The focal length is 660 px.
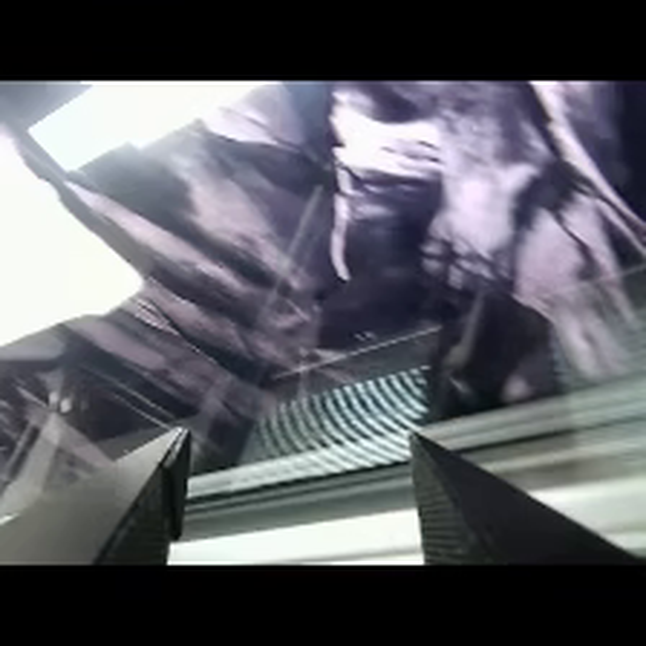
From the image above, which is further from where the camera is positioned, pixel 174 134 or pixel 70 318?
pixel 70 318

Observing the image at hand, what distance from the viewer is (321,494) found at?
316mm

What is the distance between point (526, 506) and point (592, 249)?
5.14 inches

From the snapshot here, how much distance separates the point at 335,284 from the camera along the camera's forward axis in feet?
0.75

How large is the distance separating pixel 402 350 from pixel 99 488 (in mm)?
166

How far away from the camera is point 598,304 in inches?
8.13

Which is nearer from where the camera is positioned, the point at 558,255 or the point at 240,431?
the point at 558,255

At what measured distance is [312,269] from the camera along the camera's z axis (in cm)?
22.7

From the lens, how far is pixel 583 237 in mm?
193

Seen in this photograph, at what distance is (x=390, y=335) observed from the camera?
0.781 feet

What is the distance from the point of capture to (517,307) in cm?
21.5

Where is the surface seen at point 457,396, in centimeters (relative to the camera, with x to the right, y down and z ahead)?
(6.6, 1.4, 25.0)

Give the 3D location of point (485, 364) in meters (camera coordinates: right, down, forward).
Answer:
(0.072, 0.002, 0.235)

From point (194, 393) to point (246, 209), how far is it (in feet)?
0.33

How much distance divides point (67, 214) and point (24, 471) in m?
0.20

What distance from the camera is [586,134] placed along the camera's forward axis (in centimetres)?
17.4

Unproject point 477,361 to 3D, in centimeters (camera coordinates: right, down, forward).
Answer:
(6.9, 0.1, 23.5)

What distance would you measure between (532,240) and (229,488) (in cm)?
19.9

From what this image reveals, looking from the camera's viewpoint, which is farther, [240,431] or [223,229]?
[240,431]

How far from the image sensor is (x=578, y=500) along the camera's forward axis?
268 millimetres

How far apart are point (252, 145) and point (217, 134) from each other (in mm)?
11
